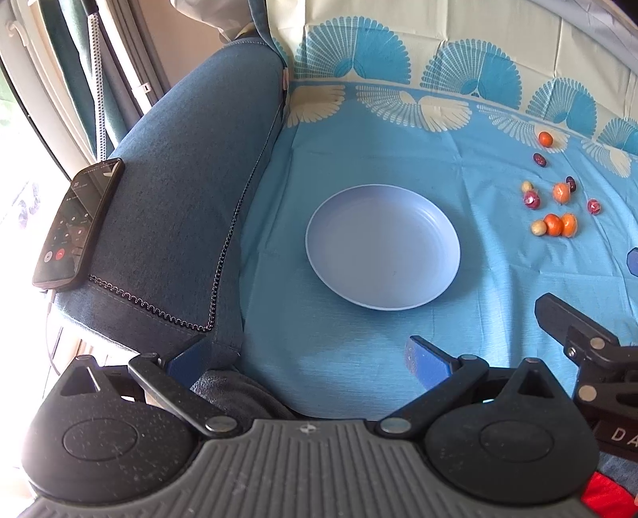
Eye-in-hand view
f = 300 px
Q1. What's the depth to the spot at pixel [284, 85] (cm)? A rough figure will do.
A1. Looks like 56 centimeters.

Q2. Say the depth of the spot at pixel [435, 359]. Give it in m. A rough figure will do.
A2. It's about 0.11 meters away.

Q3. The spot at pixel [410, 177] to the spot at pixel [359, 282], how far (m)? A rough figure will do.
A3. ~0.22 meters

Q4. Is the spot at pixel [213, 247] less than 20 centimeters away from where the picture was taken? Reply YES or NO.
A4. NO

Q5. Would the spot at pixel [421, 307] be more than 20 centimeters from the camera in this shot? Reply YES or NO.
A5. YES

